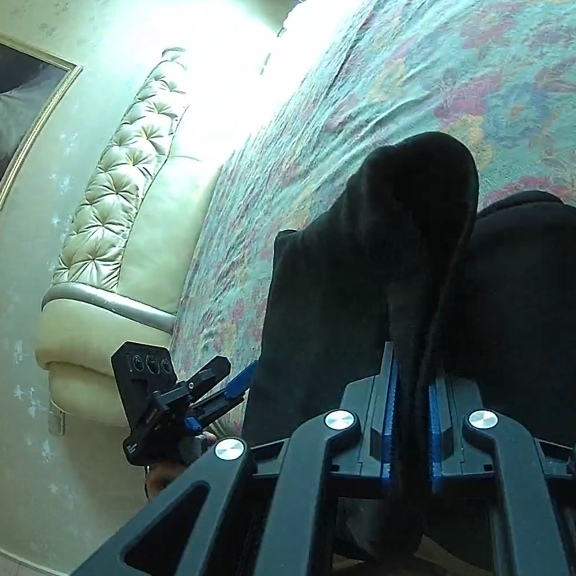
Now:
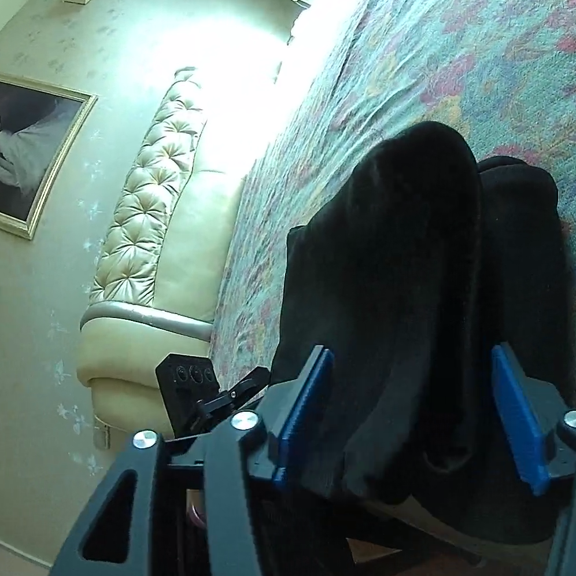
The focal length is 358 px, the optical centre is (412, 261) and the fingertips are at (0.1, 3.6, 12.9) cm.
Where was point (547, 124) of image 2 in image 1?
out of view
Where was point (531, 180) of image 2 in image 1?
[566, 220]
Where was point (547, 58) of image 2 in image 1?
out of view
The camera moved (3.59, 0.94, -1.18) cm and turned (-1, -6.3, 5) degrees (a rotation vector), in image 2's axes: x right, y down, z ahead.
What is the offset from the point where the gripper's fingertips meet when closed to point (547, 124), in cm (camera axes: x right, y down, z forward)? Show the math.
Same point in image 1: out of view, so can't triangulate
Depth ≈ 19.3 cm
Right of the camera ≈ 8.1 cm
Down from the camera ≈ -8.3 cm
Offset = (right, down, depth) − fingertips = (8.1, -8.3, 19.3) − (0.1, 3.6, 12.9) = (8.0, -11.9, 6.4) cm
Would the fingertips close on that exact spot? no
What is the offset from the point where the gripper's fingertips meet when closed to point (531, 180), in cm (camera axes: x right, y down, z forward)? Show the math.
Same point in image 1: (566, 220)
Lens distortion: too large to triangulate
Depth ≈ 15.7 cm
Right of the camera ≈ 5.5 cm
Down from the camera ≈ -3.8 cm
Offset = (right, down, depth) − fingertips = (5.5, -3.8, 15.7) − (0.1, 3.6, 12.9) = (5.4, -7.4, 2.8) cm
Would the fingertips close on that exact spot? no
